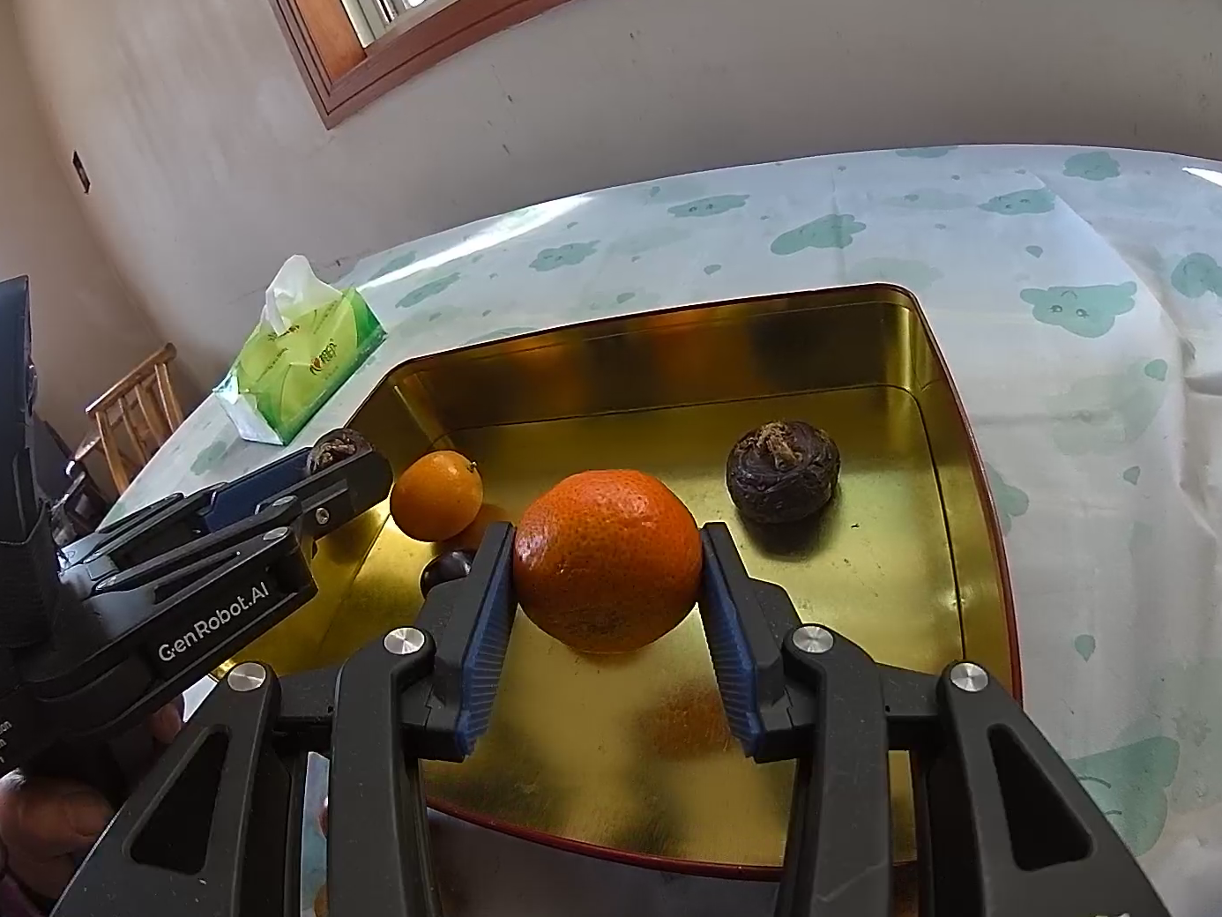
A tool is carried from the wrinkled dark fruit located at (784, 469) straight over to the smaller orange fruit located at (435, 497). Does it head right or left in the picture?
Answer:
Left
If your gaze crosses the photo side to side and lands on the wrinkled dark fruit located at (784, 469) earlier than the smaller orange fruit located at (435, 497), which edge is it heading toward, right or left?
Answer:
Left
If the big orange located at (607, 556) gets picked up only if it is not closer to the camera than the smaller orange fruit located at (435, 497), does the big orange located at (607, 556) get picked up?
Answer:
No
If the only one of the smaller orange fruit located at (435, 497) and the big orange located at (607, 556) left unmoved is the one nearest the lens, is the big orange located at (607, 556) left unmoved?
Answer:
Yes
